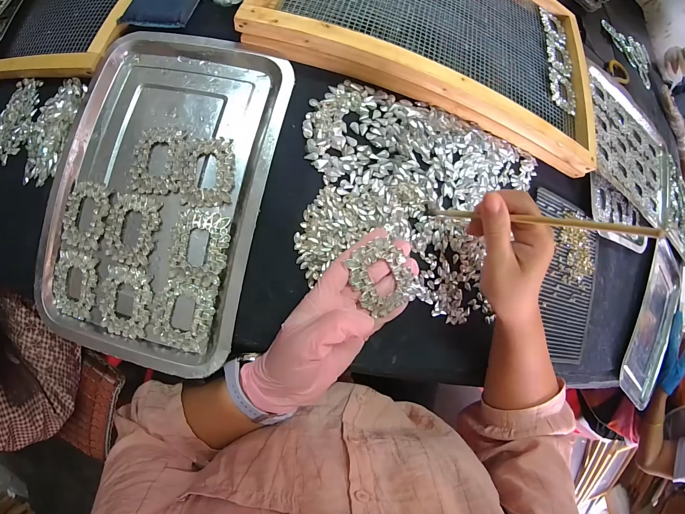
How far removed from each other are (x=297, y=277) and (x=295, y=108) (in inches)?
6.03

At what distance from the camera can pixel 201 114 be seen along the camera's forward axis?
26.6 centimetres

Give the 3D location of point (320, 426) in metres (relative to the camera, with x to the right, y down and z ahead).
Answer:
(-0.020, 0.155, 0.281)

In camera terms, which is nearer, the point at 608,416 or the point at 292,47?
the point at 292,47

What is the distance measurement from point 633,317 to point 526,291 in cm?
40.0

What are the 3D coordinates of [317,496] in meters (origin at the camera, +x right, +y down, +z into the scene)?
(-0.017, 0.171, 0.196)

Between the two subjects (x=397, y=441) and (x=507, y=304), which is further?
(x=397, y=441)

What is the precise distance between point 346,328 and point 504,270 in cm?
12.1

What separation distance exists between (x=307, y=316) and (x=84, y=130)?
0.272 metres

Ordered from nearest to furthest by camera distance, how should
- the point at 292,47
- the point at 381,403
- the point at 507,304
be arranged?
the point at 507,304 < the point at 292,47 < the point at 381,403

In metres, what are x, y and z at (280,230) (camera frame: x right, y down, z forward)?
(-0.053, -0.022, 0.281)

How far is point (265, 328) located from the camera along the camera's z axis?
28.0 cm

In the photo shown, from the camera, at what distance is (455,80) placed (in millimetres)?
277

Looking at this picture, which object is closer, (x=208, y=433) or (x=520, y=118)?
(x=208, y=433)

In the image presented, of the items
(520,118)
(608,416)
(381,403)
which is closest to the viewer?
(520,118)

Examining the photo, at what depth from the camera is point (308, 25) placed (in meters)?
0.245

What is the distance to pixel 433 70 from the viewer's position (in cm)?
27.2

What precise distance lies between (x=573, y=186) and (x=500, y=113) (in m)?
0.167

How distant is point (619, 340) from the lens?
393 mm

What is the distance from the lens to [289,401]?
24.7 cm

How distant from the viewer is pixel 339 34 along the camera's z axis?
25.2 centimetres

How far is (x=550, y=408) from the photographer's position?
0.892ft

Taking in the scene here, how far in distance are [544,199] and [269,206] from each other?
31.4 cm
